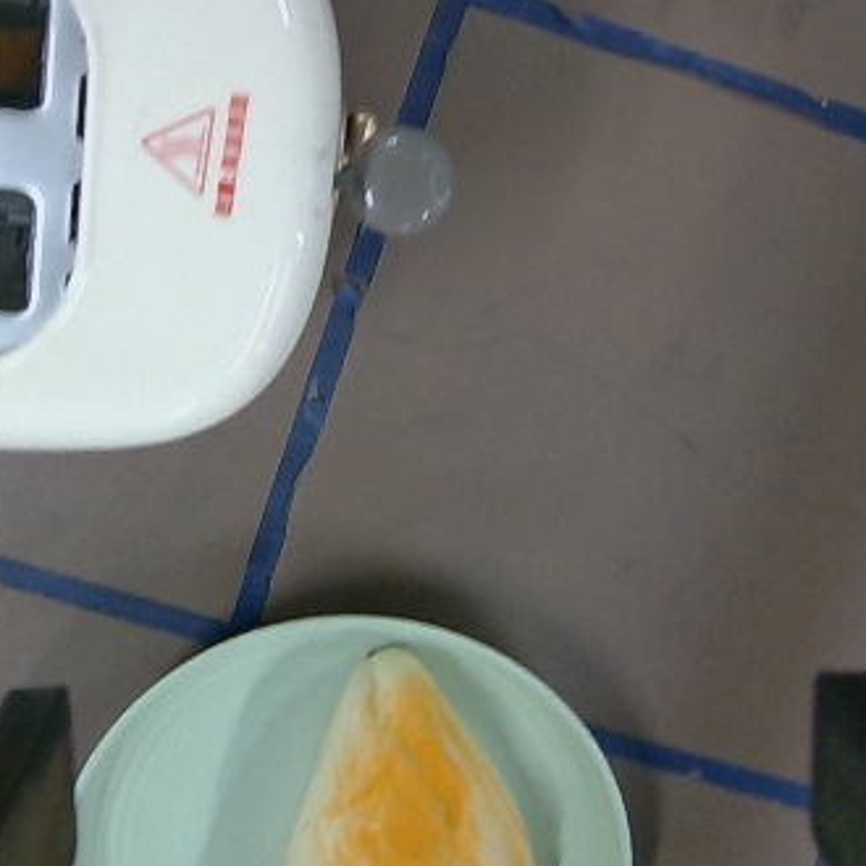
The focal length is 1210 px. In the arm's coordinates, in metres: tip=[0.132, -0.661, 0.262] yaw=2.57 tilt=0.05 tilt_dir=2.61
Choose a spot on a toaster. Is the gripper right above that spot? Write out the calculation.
Toaster: pixel (169, 295)
Where the gripper would land: (344, 368)
Error right in the image ≈ -0.042 m
Error up in the image ≈ 0.045 m
Image right, in the arm's axes = (cos(yaw), sin(yaw)) = (cos(2.57), sin(2.57)) = (-0.841, 0.541)
Image up, in the arm's axes = (-sin(yaw), cos(yaw)) = (-0.541, -0.841)
Move = error right * image right + error up * image up = -0.042 * (-0.841, 0.541) + 0.045 * (-0.541, -0.841) = (0.011, -0.061) m
Target = tip + move = (0.132, -0.661) + (0.011, -0.061) = (0.143, -0.722) m
Distance to move = sqrt(0.011^2 + (-0.061)^2) = 0.062 m
Lined up (within 0.02 m)? 0.062 >= 0.02, so no
